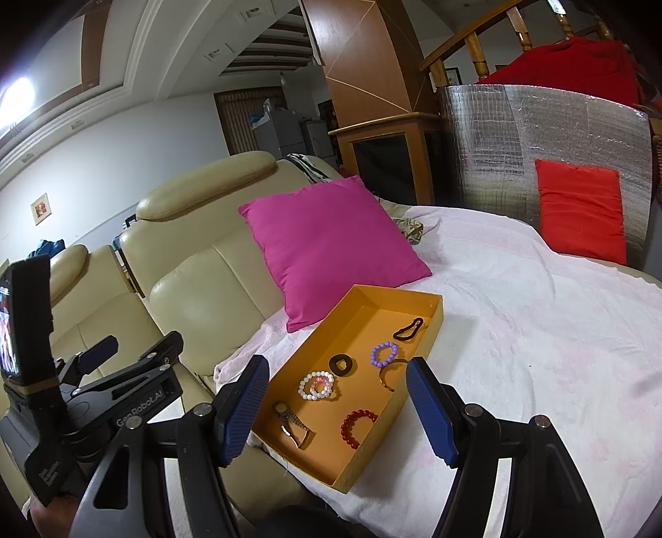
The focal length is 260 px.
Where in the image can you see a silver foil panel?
(538, 137)

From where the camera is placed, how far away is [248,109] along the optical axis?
139.45 inches

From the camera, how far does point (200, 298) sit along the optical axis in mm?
573

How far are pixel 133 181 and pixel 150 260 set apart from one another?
11.132 feet

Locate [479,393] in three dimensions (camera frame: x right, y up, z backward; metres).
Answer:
(0.221, -0.156, -0.321)

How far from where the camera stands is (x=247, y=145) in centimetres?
378.4

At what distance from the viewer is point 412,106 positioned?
0.76 m

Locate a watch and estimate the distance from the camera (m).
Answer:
[292,422], 0.380 m

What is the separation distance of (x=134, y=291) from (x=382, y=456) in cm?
84.5

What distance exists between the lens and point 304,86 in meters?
4.15

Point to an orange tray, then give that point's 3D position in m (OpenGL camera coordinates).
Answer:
(368, 391), at (0.056, -0.164, -0.394)

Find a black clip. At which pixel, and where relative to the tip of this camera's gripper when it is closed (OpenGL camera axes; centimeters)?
(408, 329), offset (14.3, -3.8, -34.6)

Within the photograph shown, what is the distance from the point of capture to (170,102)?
251.0cm

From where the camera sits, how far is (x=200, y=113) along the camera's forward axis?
296.2cm

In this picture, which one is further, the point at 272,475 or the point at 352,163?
the point at 352,163

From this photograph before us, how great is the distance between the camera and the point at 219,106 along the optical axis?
315.4 centimetres

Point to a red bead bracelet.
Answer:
(358,422)

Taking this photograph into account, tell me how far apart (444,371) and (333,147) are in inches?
197.04

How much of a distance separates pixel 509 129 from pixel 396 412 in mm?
1099

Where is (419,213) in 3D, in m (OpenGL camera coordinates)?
(0.293, 0.268, -0.814)

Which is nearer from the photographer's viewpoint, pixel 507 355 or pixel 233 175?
pixel 507 355

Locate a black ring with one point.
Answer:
(341, 364)

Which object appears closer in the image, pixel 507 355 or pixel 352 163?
pixel 507 355
